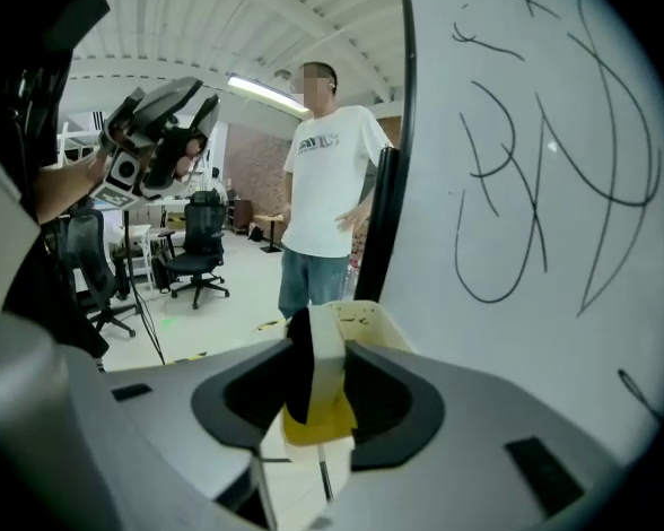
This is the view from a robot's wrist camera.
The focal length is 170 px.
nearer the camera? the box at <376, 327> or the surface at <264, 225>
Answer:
the box at <376, 327>
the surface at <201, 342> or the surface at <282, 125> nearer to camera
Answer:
the surface at <201, 342>
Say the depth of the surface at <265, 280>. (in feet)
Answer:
roughly 7.6 ft
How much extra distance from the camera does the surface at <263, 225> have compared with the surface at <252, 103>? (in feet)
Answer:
roughly 7.1 ft
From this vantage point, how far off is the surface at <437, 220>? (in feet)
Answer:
roughly 0.4 ft
